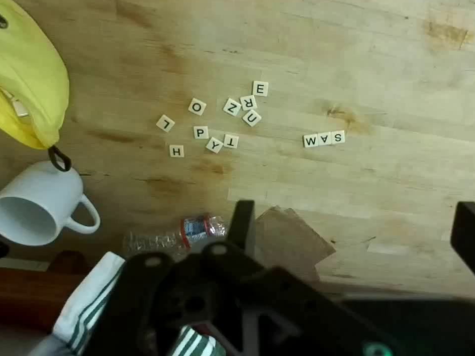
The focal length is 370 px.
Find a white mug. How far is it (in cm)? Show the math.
Location: (41, 200)
Endpoints: (21, 173), (54, 240)
Size in pixels = sqrt((54 - 21)**2 + (240 - 173)**2) = 75 px
True size ~ 9.5 cm
Depth = focal length * true size / size in pixels = 370 * 9.5 / 75 = 46.9 cm
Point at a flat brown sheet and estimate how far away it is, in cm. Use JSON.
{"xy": [290, 245], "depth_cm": 62.5}
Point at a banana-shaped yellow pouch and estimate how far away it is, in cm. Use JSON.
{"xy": [33, 80], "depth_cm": 41.2}
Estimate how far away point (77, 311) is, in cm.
46.0
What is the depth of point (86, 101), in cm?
47.8
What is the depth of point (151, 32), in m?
0.433
